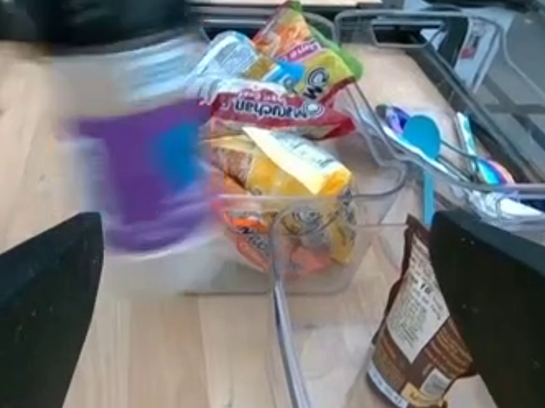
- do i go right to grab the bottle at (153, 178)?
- No.
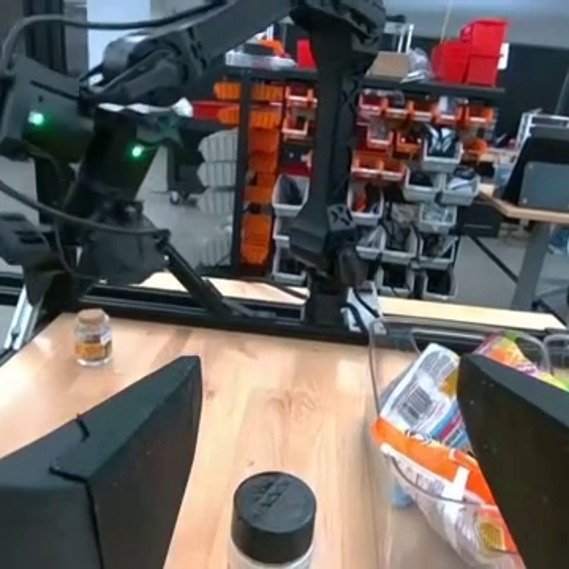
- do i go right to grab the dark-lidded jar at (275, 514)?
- No.
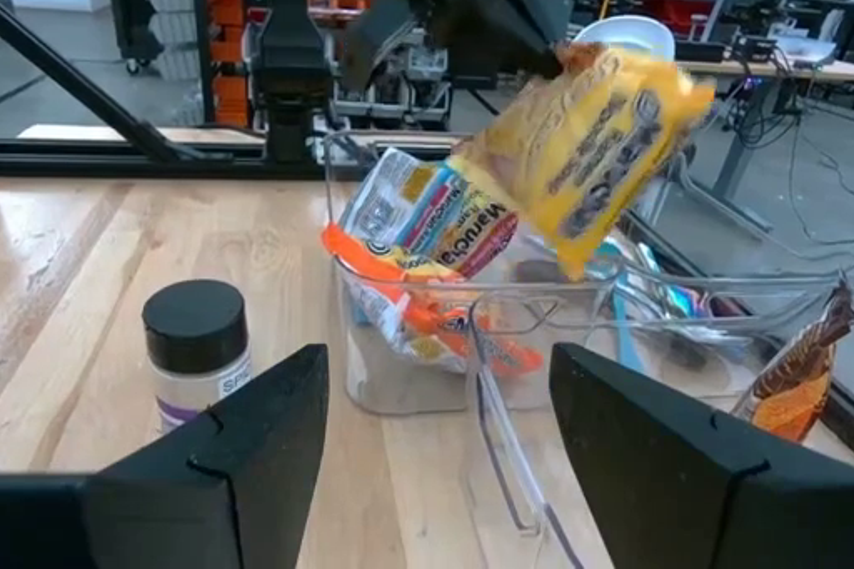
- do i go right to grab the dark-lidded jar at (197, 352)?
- No.
